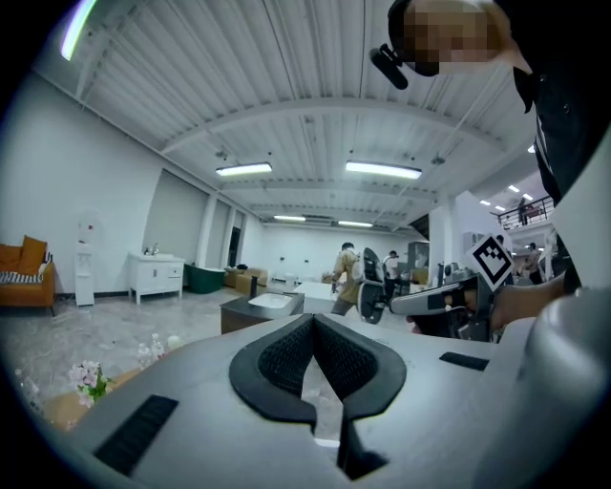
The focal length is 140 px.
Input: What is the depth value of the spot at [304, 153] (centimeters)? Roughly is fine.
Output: ~231 centimeters
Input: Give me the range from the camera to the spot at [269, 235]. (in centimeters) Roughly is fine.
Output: ~556 centimeters
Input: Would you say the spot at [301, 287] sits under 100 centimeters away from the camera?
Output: no
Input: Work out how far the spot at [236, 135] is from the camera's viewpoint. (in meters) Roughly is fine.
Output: ~1.86 meters
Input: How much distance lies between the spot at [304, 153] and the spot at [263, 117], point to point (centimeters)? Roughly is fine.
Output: ~106 centimeters
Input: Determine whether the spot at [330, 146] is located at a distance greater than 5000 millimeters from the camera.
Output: no
